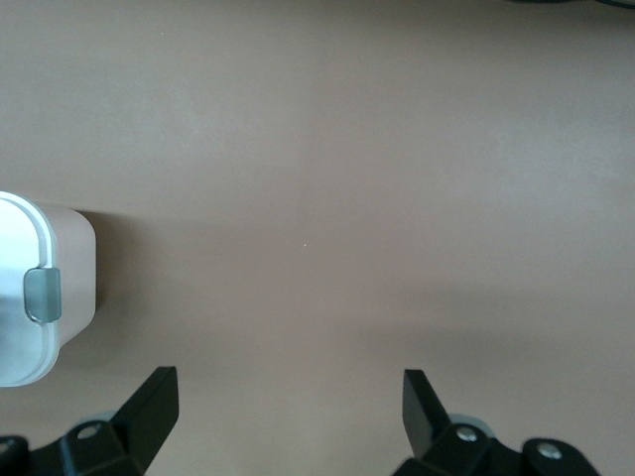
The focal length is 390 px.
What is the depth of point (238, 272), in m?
0.60
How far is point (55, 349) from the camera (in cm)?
47.8
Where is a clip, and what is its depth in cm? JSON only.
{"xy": [42, 297], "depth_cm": 46.3}
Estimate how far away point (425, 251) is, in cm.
59.9
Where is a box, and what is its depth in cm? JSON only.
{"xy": [75, 268], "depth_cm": 52.8}
